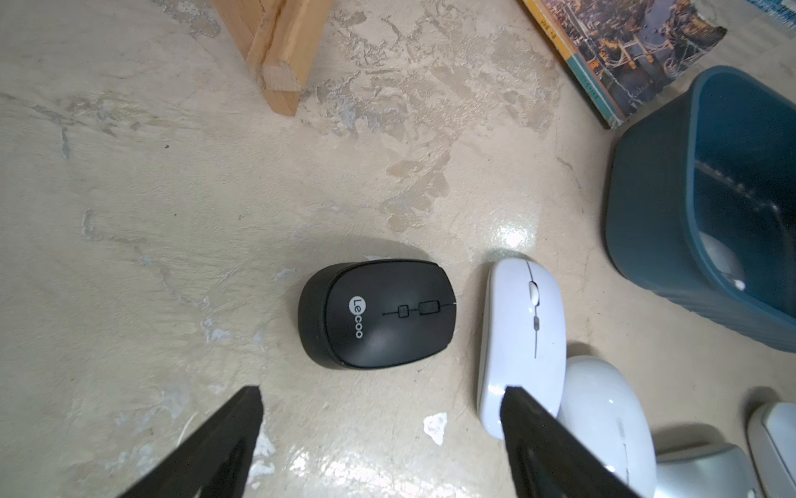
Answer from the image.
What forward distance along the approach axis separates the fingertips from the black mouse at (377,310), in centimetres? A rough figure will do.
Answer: 6 centimetres.
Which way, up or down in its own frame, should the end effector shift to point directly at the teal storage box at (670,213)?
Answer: Up.
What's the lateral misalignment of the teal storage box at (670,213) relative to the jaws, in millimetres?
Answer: Right: 180 millimetres.
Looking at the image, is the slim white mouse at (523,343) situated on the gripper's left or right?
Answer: Right.
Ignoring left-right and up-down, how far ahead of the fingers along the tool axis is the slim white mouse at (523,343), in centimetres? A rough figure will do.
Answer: 7 centimetres.
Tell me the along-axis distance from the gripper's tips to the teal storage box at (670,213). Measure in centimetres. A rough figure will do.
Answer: 10 centimetres.
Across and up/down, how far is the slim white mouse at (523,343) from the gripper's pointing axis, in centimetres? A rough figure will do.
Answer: Right: 9 centimetres; down: 4 centimetres.
